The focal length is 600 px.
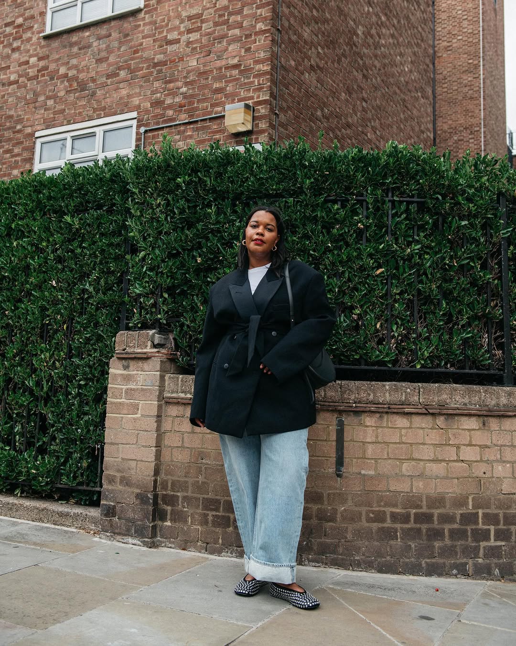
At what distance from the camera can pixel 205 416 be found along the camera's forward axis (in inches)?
142

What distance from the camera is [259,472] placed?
3633 mm

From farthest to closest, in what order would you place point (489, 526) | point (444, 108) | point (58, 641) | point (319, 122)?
point (444, 108), point (319, 122), point (489, 526), point (58, 641)

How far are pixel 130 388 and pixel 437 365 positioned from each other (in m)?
2.43

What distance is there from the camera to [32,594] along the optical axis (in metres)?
3.50

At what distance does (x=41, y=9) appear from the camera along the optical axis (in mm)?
9625

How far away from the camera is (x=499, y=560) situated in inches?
169

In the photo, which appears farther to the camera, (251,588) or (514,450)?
(514,450)

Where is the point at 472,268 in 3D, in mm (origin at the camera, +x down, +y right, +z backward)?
(-418, 1639, -4602)

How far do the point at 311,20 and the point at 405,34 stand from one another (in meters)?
4.40

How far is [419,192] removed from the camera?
4.65 meters

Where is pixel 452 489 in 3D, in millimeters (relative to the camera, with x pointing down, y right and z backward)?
(1191, 1397, -4316)

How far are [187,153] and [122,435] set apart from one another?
2.36 meters

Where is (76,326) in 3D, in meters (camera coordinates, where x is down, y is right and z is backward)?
(0.03, -1.61, -5.32)

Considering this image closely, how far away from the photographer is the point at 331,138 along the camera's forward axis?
29.4 feet

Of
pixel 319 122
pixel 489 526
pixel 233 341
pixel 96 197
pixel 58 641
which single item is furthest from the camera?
pixel 319 122

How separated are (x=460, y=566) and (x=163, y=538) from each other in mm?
2213

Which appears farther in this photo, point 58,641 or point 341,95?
point 341,95

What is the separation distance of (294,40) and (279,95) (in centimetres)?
98

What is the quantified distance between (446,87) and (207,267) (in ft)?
50.3

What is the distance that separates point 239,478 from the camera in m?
3.63

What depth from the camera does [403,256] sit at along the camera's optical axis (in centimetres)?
456

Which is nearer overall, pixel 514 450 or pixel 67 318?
pixel 514 450
